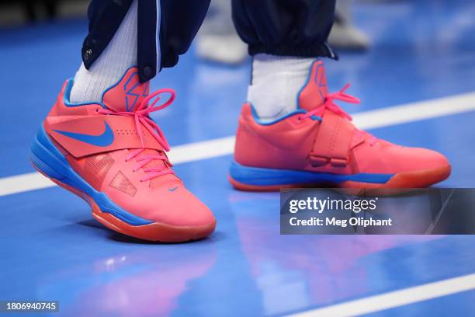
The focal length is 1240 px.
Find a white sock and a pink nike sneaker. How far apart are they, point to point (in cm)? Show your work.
White sock: pixel (276, 84), depth ~ 176.3 cm
Pink nike sneaker: pixel (325, 149), depth ~ 175.5 cm
Difference in the image plane ~ 11.6 cm
Depth difference = 176.3 - 175.5 = 0.8 cm
Straight-line distance = sqrt(difference in the image plane**2 + depth difference**2) = sqrt(11.6**2 + 0.8**2) = 11.6 cm
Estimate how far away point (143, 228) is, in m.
1.566
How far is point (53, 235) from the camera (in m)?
1.617
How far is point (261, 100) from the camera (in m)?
1.773
